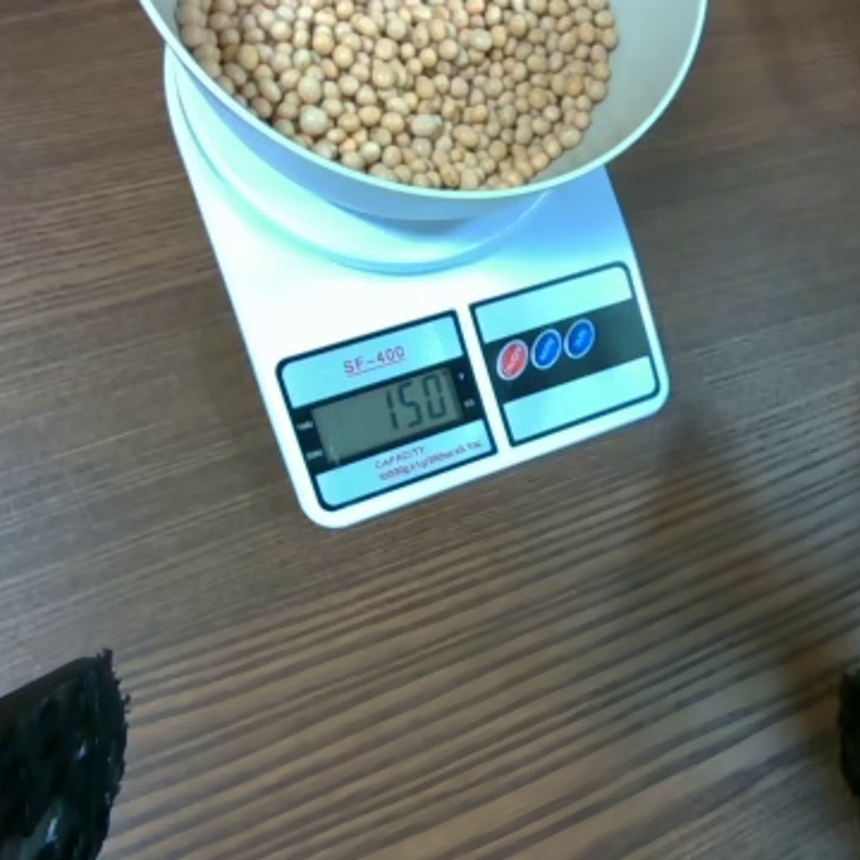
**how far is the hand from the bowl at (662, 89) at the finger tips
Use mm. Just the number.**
196

